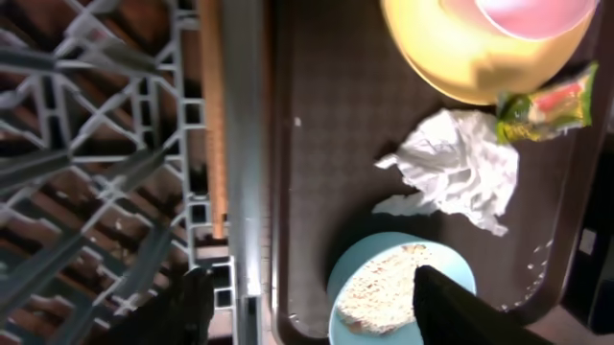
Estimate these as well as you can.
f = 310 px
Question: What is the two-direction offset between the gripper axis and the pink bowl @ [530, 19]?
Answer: right 15.5 centimeters / up 7.4 centimeters

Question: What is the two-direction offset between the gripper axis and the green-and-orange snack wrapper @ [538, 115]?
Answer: right 19.5 centimeters / up 0.1 centimeters

